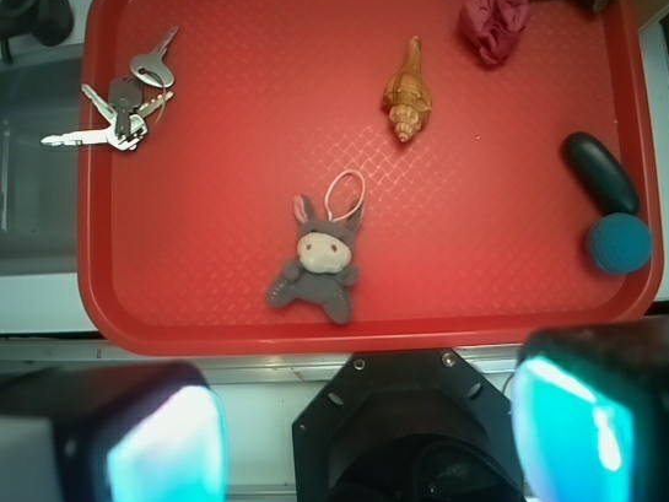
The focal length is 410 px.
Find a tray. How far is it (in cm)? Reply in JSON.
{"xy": [98, 265], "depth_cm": 27.0}
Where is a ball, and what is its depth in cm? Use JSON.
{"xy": [616, 243], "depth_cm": 25.9}
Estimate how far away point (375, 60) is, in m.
0.294
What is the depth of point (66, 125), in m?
0.288
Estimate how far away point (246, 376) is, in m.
0.279
